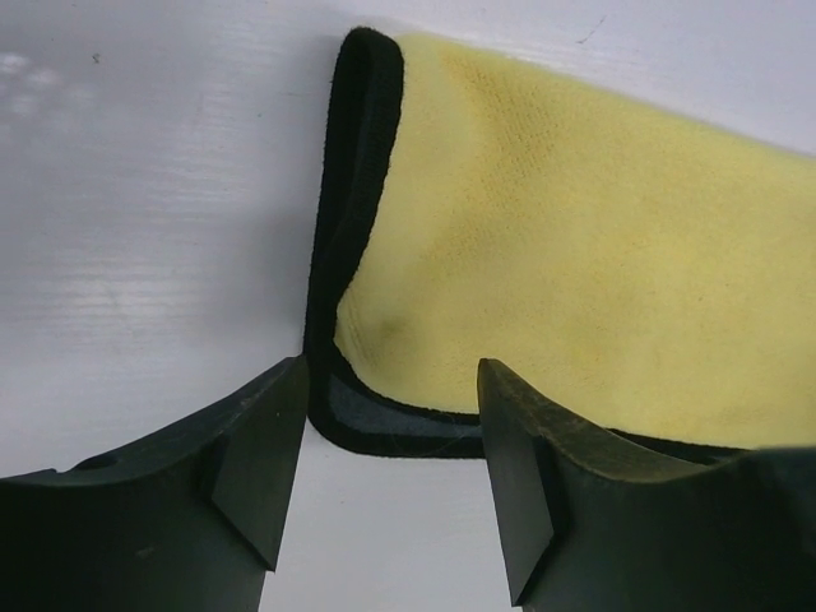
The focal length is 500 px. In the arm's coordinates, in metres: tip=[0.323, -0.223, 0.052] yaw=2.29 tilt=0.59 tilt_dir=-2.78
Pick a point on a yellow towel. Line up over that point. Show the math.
Yellow towel: pixel (584, 236)
Spot straight below the gripper: (373, 324)
Gap right in the image ≈ 0.082 m
Gap up in the image ≈ 0.029 m
Image right, in the arm's axes = (cos(yaw), sin(yaw)) = (cos(2.29), sin(2.29)) = (-0.659, 0.752)
Image up, in the arm's axes = (-sin(yaw), cos(yaw)) = (-0.752, -0.659)
Move = gap right · image right + gap up · image up = 0.082 · (-0.659, 0.752) + 0.029 · (-0.752, -0.659) = (-0.076, 0.043) m
New position = tip + move = (0.323, -0.223) + (-0.076, 0.043) = (0.247, -0.180) m
Length of the move = √((-0.076)² + 0.043²) = 0.087 m
Already lined up (within 0.02 m)? 0.087 ≥ 0.02, so no
